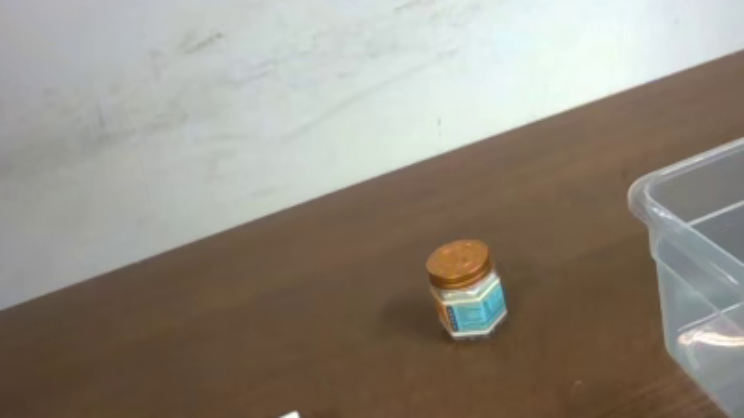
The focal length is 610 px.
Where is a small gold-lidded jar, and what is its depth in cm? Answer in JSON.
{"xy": [465, 283], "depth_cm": 36.0}
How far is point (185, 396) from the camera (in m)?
0.411
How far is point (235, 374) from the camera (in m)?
0.415
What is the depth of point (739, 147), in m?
0.288
